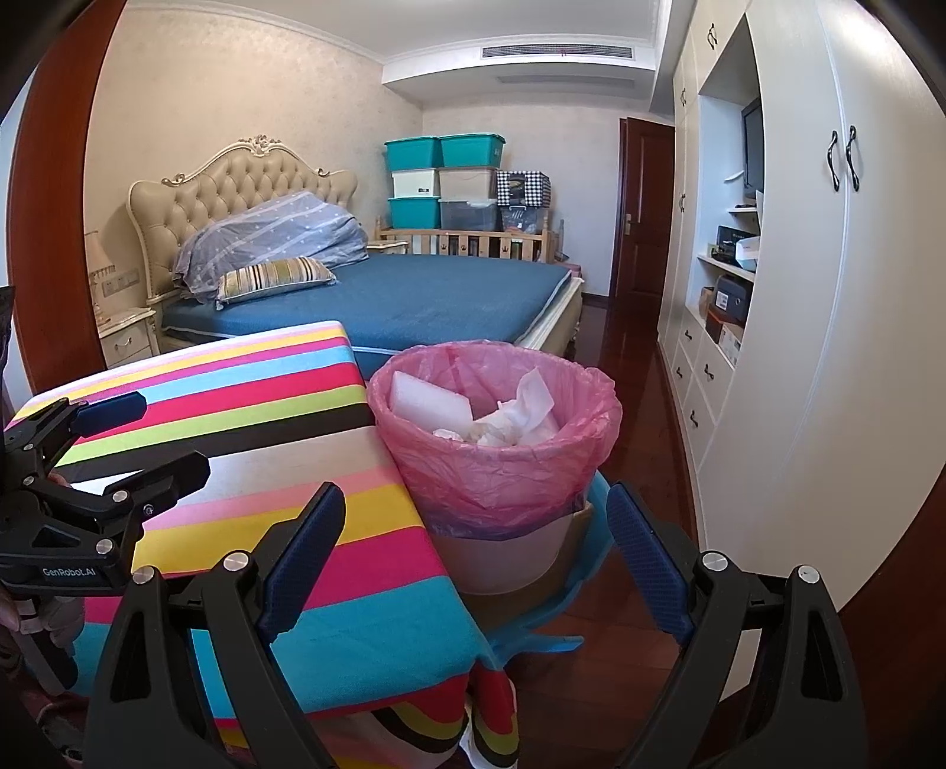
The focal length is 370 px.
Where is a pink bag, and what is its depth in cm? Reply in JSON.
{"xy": [478, 492], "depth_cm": 25.5}
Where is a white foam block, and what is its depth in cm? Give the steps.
Pixel: (418, 401)
Endpoints: (391, 392), (472, 424)
Span in the image = sqrt((472 - 391)**2 + (424 - 392)**2) = 87 px
True span ~ 8.8 cm
Depth = focal length * true span / span in the image = 370 * 8.8 / 87 = 37.4 cm
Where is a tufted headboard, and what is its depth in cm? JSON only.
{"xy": [251, 172], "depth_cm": 178.6}
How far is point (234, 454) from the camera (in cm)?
27.5
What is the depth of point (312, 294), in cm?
135.1
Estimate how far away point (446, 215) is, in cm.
321.7
